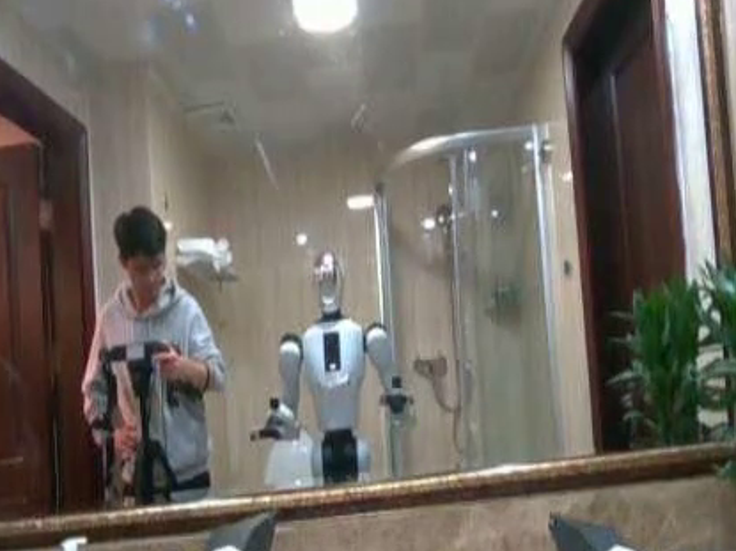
Operator: Find the depth of the surface at (394, 289). (Unit: m)
Robot: 2.70 meters
Operator: Say which is more distant from the camera: the surface at (286, 543) or the surface at (368, 241).
Robot: the surface at (368, 241)
Operator: Is it the surface at (293, 234) or the surface at (669, 399) that's farther from the camera?
Robot: the surface at (293, 234)
Operator: So how far away from us is the surface at (247, 337) in this picture? (Unit: m)
Robot: 2.74 meters
Operator: What distance is there between the surface at (293, 234) and the surface at (625, 481)? (Unit: m)
Robot: 2.10 meters
Operator: Would the surface at (625, 481) be more than 1.4 meters from the camera in this shot?
Robot: no
